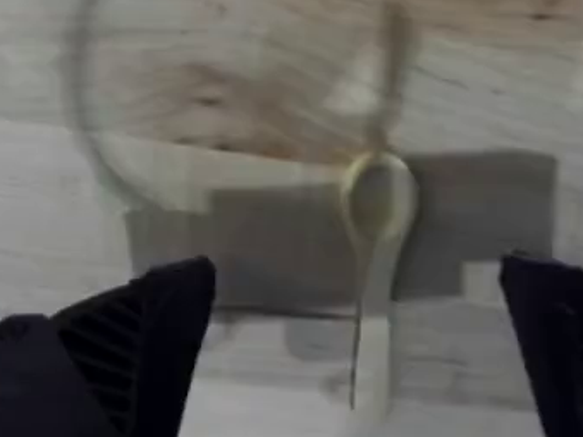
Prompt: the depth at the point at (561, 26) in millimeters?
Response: Roughly 184 mm.

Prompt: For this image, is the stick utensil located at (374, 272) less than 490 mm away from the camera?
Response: yep

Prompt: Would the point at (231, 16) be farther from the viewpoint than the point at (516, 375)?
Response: nope

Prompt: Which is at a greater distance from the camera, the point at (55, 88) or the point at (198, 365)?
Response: The point at (198, 365) is farther.

